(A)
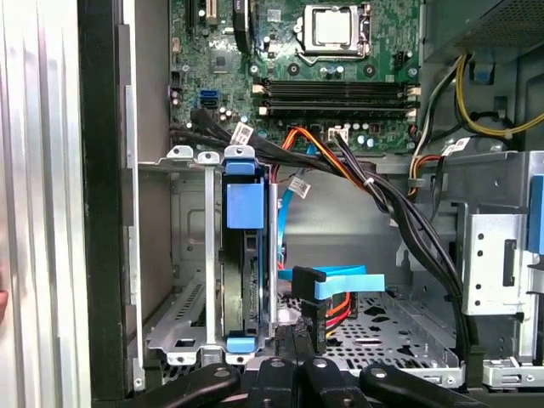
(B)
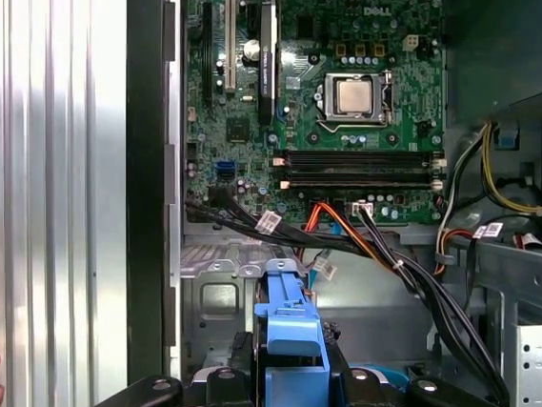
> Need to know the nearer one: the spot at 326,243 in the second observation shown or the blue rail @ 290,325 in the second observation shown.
The blue rail @ 290,325 in the second observation shown
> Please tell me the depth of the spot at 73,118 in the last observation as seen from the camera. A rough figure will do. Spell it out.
Thirty-six centimetres
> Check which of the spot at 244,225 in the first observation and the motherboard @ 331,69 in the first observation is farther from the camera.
The motherboard @ 331,69 in the first observation
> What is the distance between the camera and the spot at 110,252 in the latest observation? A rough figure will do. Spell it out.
Thirty-six centimetres
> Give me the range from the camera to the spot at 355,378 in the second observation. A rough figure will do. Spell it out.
Eleven centimetres
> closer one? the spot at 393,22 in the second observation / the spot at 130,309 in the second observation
The spot at 130,309 in the second observation
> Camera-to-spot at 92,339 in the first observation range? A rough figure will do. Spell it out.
Eighteen centimetres
